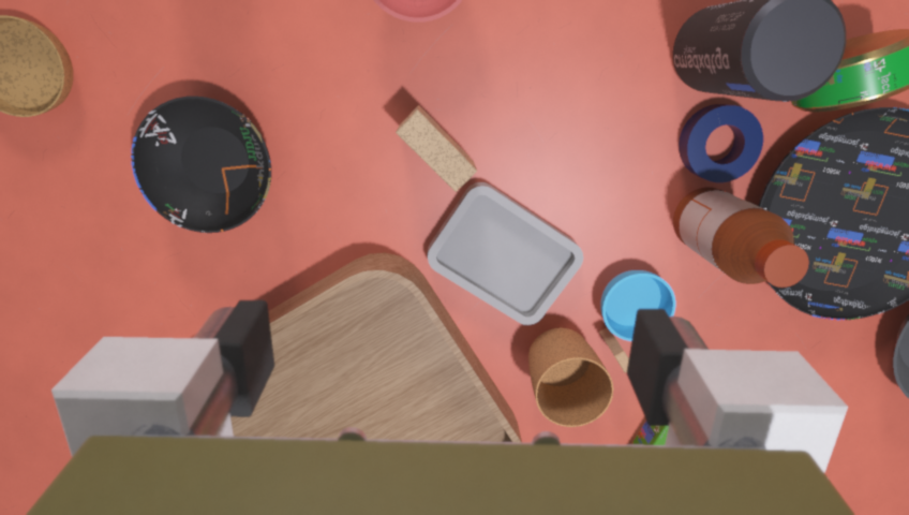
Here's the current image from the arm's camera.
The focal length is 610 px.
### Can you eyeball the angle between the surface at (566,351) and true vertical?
1°

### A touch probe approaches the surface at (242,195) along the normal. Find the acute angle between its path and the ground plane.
50°

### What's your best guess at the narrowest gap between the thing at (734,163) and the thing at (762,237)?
0.007 m

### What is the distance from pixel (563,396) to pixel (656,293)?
0.126 m

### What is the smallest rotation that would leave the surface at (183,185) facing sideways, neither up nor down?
52°

